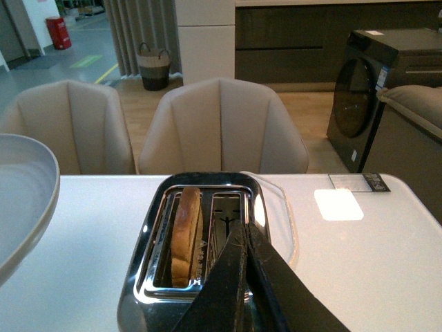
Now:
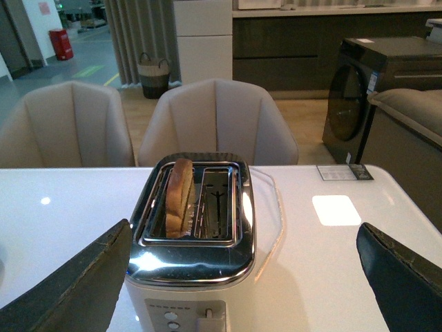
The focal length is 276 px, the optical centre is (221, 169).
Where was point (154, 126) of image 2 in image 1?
[155, 130]
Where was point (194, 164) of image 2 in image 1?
[201, 189]
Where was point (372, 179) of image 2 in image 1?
[389, 191]
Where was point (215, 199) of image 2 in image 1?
[224, 224]
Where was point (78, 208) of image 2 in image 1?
[75, 222]
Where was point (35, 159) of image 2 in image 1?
hidden
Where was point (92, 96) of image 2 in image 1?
[89, 96]
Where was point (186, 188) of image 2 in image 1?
[194, 223]
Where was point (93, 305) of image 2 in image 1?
on the gripper
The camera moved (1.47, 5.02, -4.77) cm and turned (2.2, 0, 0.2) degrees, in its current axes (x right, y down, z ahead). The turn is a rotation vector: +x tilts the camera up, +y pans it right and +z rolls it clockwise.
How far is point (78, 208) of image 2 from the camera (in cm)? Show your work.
Same point in image 1: (75, 222)
Lens distortion: small
With the camera's turn undone = (75, 222) rotated by (-2.2, 0, -0.2) degrees = (74, 234)
Shift in y = 234 - 208 = 26 px
Pixels from centre = 234 - 169 = 65 px
Depth = (focal length * move down - pixels from centre * move ahead) / shift = (276 * 5.02 - 65 * (-4.77)) / 26 = (1385.52 - (-310.05)) / 26 = 1695.57 / 26 = 65.2 cm
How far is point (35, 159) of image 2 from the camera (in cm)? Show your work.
Same point in image 1: hidden, so can't triangulate
Estimated depth: about 95.1 cm
